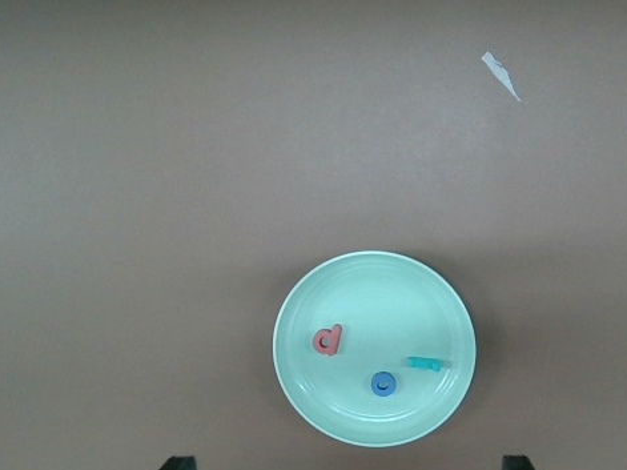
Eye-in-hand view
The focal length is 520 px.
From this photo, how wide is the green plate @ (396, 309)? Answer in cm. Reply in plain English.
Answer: To fit around the green plate @ (396, 309), the fingers should spread 19.6 centimeters.
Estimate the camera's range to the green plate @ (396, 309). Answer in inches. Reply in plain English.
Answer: The green plate @ (396, 309) sits 20.3 inches from the camera.
